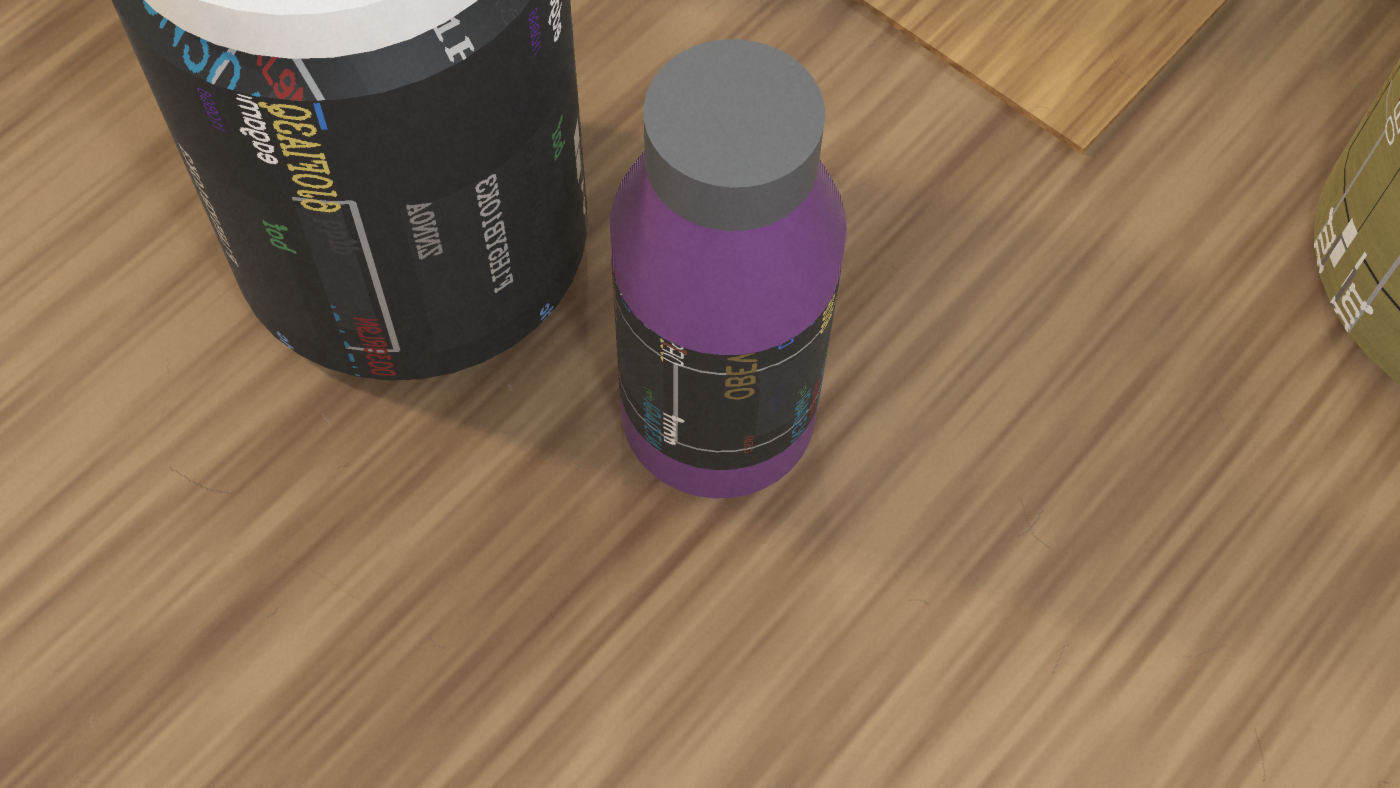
Measured in 3D, the distance from point (x=171, y=5) to the bottle near (x=725, y=270) is 10 centimetres.
From the viewpoint of this photo, the bottle near (x=725, y=270) is 29 centimetres away.
From the look of it, point (x=171, y=5) is 28 centimetres from the camera.
